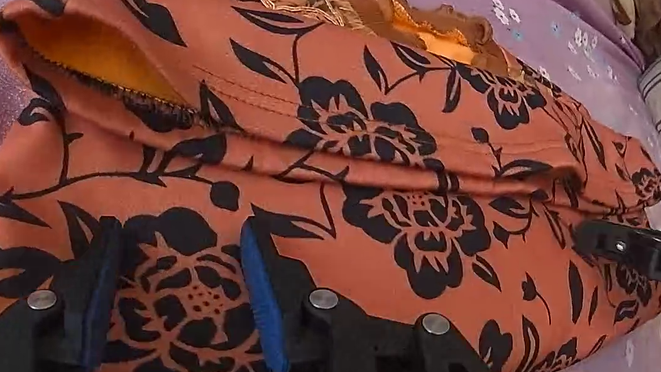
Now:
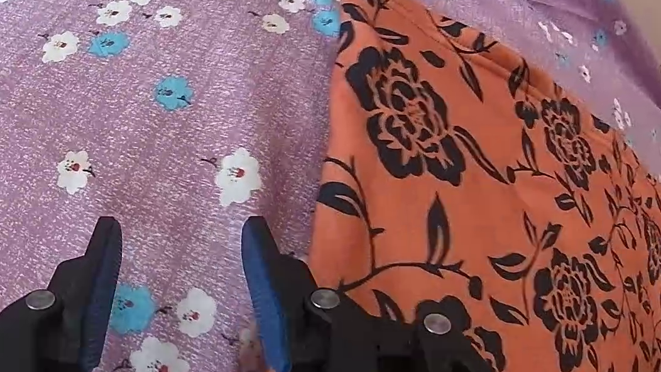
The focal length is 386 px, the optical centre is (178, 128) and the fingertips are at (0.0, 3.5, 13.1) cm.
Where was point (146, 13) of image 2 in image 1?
out of view
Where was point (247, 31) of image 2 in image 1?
out of view
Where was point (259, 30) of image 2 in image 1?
out of view
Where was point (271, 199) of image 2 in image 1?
out of view
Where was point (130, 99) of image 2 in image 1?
out of view
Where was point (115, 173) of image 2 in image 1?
out of view
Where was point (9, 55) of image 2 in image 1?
out of view
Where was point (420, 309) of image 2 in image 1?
[132, 227]
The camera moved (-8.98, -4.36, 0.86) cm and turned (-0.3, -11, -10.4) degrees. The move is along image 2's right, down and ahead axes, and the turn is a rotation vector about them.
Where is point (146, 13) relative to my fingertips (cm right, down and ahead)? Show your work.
Match in image 1: out of view, so can't triangulate
Estimated depth ~ 23.6 cm
Right of the camera ~ -2.0 cm
Down from the camera ~ -7.3 cm
From the fingertips = (right, down, depth) - fingertips = (-2.0, -7.3, 23.6) - (0.0, 3.5, 13.1) = (-2.0, -10.8, 10.5) cm
If I closed now, would that point be between the fingertips? no
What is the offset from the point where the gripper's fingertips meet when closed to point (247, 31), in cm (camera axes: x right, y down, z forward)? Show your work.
Match in image 1: out of view, so can't triangulate
Estimated depth ~ 22.6 cm
Right of the camera ~ 4.2 cm
Down from the camera ~ -5.9 cm
From the fingertips = (right, down, depth) - fingertips = (4.2, -5.9, 22.6) - (0.0, 3.5, 13.1) = (4.2, -9.4, 9.5) cm
If I closed now, would that point be between the fingertips? no
